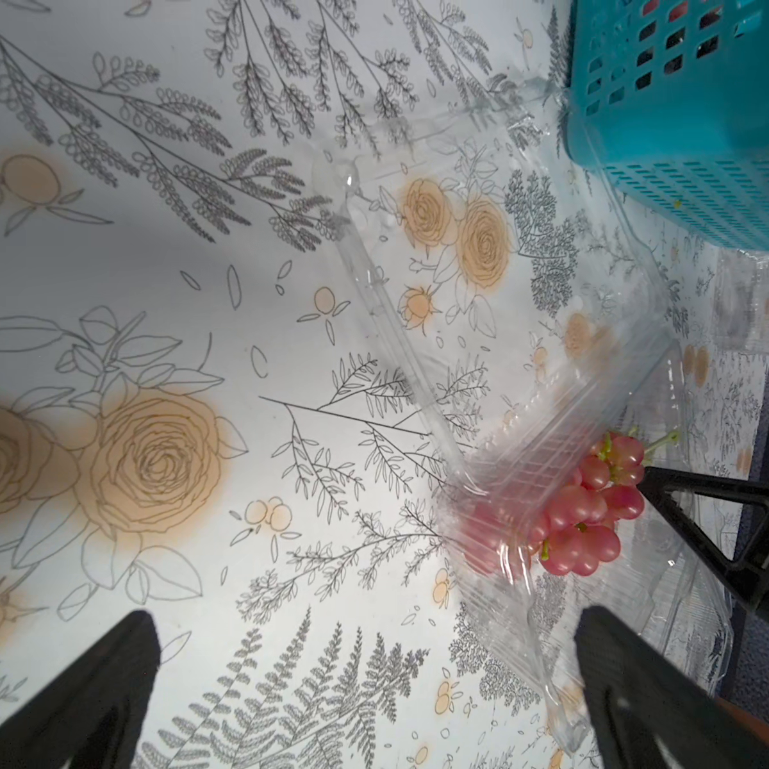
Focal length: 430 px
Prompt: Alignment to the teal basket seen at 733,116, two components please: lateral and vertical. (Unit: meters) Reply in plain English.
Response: Needs 0.151 metres right and 0.099 metres up to point at the teal basket.

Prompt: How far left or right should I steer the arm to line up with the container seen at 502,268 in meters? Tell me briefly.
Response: Estimate: 0.074 metres right.

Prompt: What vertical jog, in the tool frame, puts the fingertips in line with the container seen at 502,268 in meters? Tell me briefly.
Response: About 0.035 metres up.

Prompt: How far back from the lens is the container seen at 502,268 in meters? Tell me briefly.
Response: About 0.227 metres.

